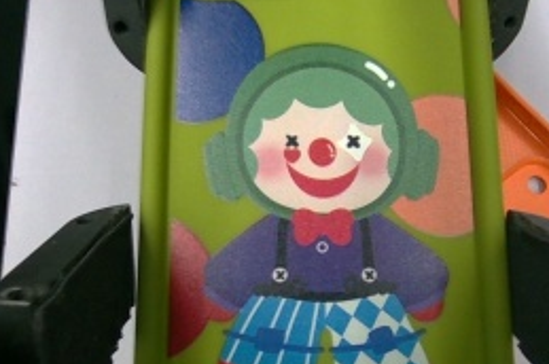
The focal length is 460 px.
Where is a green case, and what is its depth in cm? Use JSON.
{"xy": [323, 341], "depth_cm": 8.0}
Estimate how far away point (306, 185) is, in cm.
8.4
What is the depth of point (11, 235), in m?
0.189
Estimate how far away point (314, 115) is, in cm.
8.6
